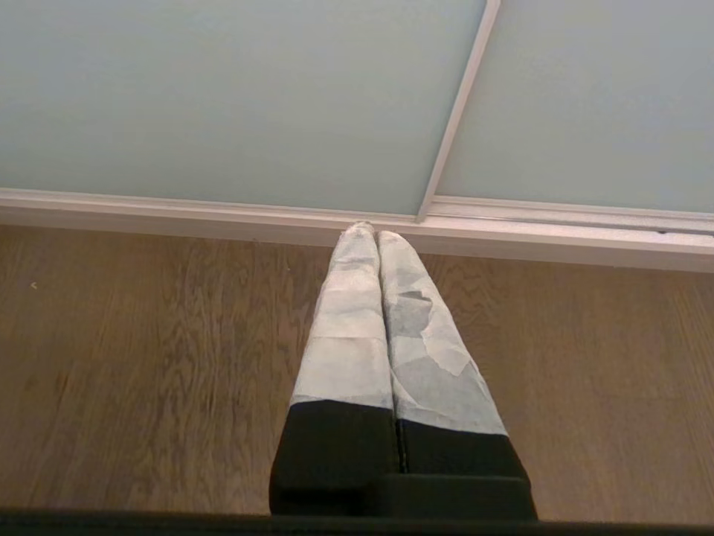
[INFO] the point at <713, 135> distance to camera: 58.9 cm.
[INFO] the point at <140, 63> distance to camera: 49.7 cm.
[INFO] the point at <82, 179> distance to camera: 68.9 cm.
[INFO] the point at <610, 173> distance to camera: 64.0 cm.
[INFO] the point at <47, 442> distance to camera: 62.4 cm.
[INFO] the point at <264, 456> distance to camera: 62.9 cm.
